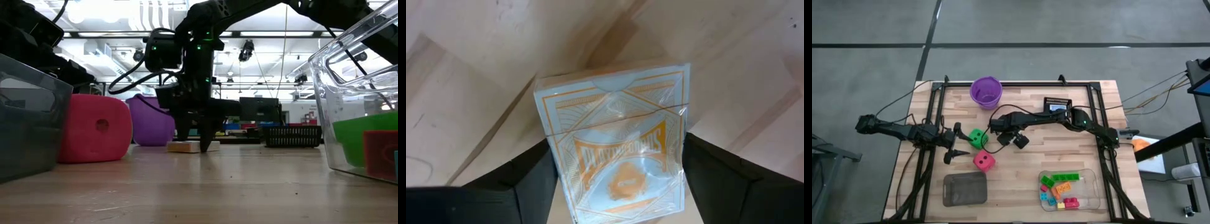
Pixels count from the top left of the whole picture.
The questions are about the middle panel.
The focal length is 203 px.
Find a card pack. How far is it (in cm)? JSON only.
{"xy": [614, 140], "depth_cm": 7.8}
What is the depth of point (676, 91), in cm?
7.4
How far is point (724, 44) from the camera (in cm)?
7.6
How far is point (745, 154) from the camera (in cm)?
10.1
